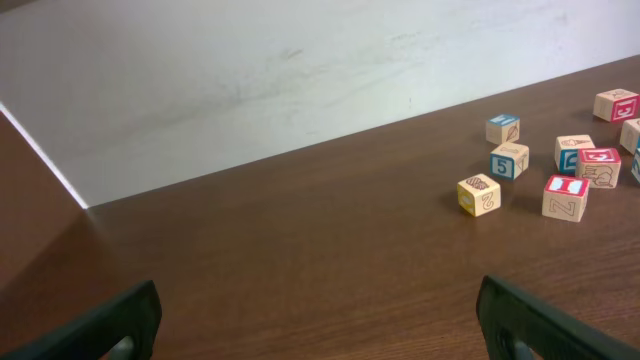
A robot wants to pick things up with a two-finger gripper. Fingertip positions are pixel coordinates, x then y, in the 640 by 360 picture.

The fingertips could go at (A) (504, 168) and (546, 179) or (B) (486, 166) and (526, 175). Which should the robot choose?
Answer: B

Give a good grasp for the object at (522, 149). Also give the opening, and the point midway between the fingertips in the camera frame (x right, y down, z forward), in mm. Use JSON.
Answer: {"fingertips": [[480, 161], [541, 175]], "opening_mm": 73, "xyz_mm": [225, -15, 386]}

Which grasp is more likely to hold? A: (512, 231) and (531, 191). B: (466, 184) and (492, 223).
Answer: B

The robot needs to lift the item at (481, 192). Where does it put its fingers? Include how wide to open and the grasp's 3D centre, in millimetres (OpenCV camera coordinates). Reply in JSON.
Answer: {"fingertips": [[452, 209], [505, 194]], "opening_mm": 59, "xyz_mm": [172, 23, 351]}

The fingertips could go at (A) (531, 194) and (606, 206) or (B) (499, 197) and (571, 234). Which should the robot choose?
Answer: A

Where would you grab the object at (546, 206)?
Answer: [[532, 199], [600, 211]]

